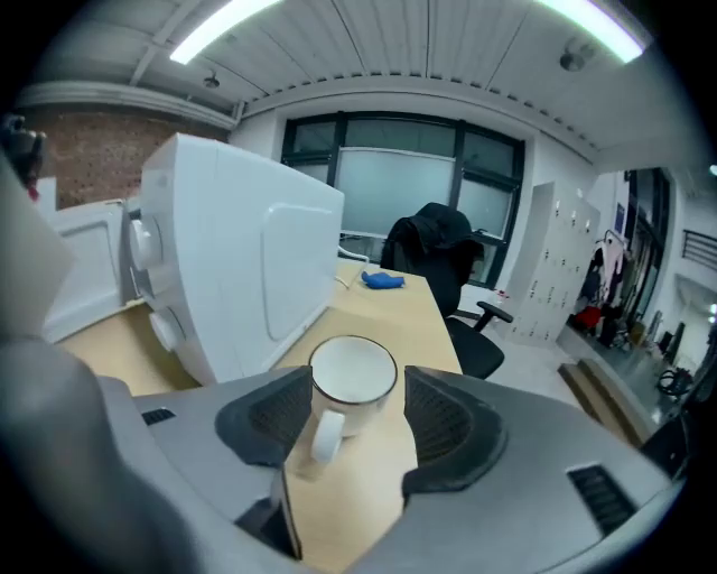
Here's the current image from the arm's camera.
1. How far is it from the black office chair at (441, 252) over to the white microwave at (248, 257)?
About 96.6 centimetres apart.
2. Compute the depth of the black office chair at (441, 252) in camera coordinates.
Looks like 89.0 centimetres.
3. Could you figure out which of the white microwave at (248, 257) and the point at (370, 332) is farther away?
The point at (370, 332) is more distant.
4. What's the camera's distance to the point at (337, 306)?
I'd say 41.7 centimetres.
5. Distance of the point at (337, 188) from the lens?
Its depth is about 234.1 centimetres.
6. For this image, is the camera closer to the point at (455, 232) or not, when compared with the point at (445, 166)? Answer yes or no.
yes
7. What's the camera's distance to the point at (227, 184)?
That's 9.8 centimetres.
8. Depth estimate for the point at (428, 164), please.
I'd estimate 192.4 centimetres.
